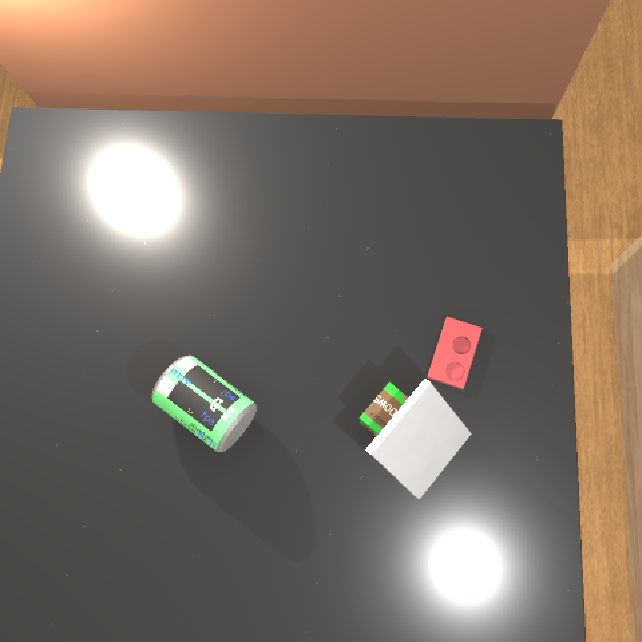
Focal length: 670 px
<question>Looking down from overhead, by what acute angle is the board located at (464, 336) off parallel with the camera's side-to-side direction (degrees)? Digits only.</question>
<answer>70</answer>
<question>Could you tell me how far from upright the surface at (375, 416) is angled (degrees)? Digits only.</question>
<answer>89</answer>
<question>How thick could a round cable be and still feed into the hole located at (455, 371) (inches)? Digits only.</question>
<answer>1.0</answer>
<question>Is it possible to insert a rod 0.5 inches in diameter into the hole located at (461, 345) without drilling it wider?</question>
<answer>yep</answer>
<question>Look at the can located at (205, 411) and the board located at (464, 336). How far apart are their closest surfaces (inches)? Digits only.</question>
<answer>8.7</answer>
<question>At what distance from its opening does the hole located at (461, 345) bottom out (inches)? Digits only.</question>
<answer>0.3</answer>
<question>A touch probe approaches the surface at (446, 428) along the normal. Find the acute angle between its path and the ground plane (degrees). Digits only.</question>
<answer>38</answer>
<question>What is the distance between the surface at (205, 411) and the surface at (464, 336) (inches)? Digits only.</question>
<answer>13.5</answer>
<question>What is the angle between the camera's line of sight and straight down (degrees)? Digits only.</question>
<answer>14</answer>
